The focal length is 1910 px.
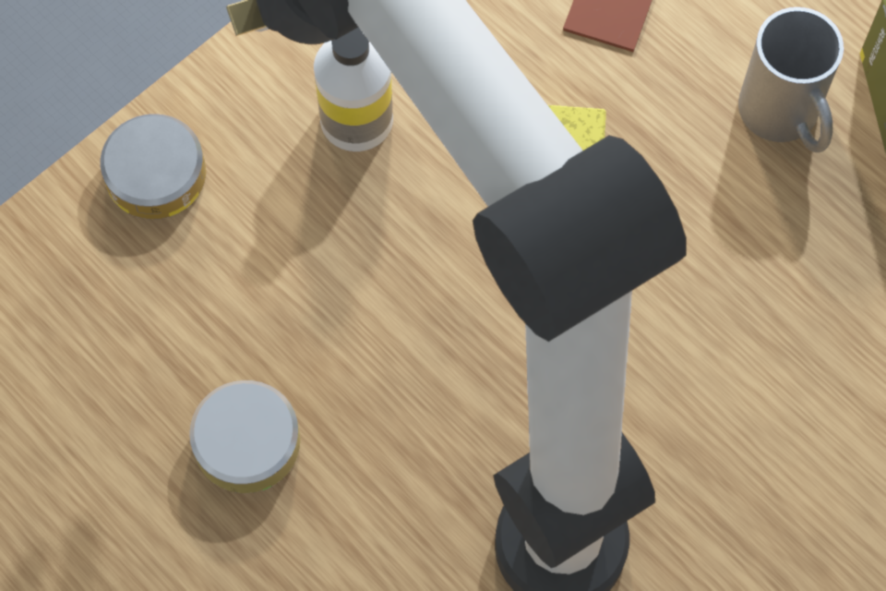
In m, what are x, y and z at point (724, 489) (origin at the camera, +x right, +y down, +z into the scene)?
(0.223, 0.154, 1.509)

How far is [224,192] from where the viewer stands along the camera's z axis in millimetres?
1605

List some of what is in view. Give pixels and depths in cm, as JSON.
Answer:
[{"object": "mug", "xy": [785, 98], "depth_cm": 155.5}, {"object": "can", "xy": [245, 436], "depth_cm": 148.8}]

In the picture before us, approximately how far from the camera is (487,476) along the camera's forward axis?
1513 millimetres

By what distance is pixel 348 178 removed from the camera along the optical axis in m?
1.611

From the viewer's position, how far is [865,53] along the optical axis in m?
1.640

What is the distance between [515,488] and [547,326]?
32.8cm

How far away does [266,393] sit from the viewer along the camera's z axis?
59.09 inches

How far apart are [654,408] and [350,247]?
28.5 cm

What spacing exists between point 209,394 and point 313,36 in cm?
36.1

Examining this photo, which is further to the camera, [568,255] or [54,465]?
[54,465]

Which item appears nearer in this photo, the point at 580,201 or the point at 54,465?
the point at 580,201

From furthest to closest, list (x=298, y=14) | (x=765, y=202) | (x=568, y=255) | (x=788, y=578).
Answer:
(x=765, y=202)
(x=788, y=578)
(x=298, y=14)
(x=568, y=255)

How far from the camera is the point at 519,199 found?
0.993 metres

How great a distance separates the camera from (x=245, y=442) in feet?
4.874

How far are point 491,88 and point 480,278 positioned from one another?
53.7 cm

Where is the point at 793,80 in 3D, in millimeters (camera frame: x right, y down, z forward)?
(281, -172, 1528)

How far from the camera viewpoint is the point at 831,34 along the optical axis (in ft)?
5.104
